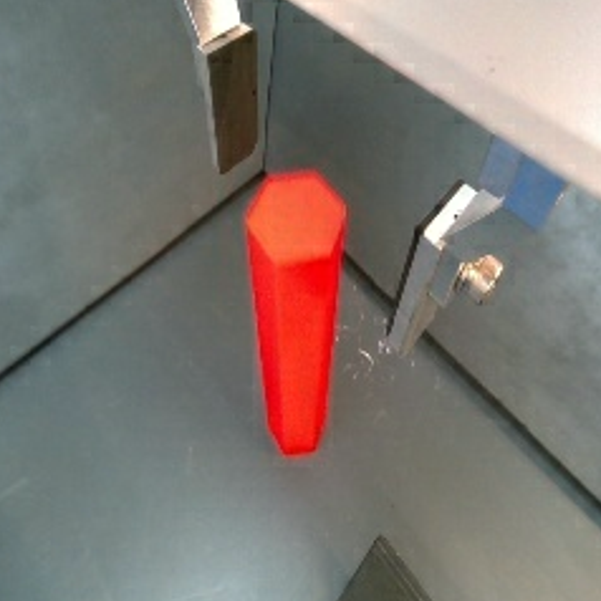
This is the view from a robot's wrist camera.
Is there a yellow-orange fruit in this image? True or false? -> False
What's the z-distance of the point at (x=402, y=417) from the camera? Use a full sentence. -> The distance from the camera to the point at (x=402, y=417) is 28.2 centimetres.
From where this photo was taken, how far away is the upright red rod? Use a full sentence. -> Looking through the camera, the upright red rod is about 17.0 centimetres away.
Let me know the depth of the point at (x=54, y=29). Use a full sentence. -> The point at (x=54, y=29) is at a depth of 29.6 centimetres.
